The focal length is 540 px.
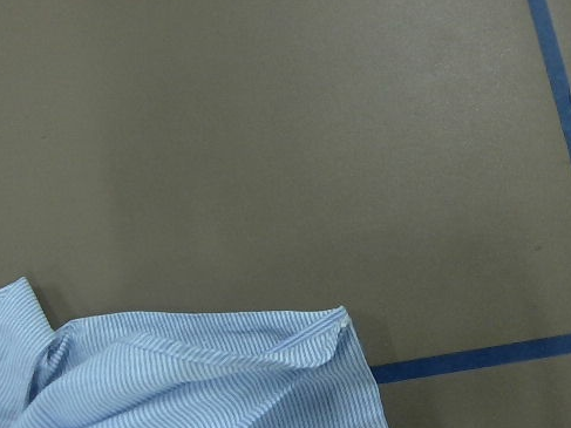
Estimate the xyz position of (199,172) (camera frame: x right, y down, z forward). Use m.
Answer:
(-0.053, -0.025, 0.342)

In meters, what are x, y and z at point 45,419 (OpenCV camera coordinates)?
(-0.139, 0.119, 0.317)

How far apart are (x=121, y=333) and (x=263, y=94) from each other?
170mm

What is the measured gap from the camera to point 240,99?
0.35m

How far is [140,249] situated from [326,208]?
119mm

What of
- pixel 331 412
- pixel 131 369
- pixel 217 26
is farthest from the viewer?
pixel 217 26

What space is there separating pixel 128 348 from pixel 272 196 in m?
0.12

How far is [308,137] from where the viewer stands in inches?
13.05

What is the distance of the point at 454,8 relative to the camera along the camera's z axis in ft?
1.08

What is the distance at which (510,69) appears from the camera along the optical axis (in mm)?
313

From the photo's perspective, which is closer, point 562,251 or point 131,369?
point 562,251

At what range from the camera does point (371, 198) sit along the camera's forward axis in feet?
1.03

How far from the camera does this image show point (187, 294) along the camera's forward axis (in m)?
0.33

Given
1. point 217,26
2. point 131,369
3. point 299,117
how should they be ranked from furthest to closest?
1. point 217,26
2. point 299,117
3. point 131,369

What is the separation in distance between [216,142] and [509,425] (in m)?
0.23

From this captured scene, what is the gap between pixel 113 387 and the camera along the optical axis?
313mm

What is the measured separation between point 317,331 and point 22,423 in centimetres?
18.0

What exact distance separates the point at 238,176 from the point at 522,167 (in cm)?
16.6

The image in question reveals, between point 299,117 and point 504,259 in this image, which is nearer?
point 504,259

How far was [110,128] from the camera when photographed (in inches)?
14.33

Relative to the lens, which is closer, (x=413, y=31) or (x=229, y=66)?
(x=413, y=31)

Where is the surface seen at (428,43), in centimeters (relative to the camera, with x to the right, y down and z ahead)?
(8.7, -10.3, 32.8)

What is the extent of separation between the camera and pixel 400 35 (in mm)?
333
